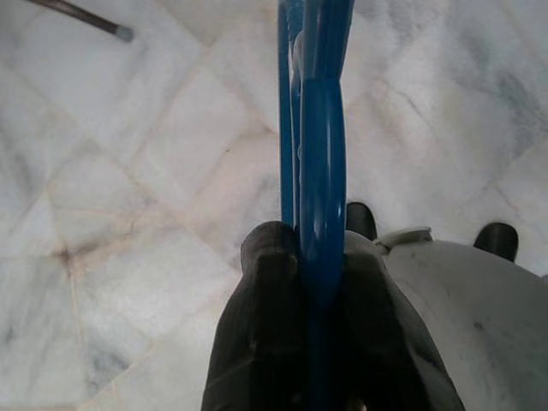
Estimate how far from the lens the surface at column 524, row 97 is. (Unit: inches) Around 23.9 inches.
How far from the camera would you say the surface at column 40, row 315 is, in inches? Maybe 28.8 inches.
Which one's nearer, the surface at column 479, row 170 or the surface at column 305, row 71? The surface at column 305, row 71 is in front.
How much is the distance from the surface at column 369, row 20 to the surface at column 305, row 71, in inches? About 25.8 inches, straight-line.
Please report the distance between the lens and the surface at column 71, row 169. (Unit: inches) Its depth is about 27.8 inches.
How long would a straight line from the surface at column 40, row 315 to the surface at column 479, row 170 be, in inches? They're about 35.9 inches apart.
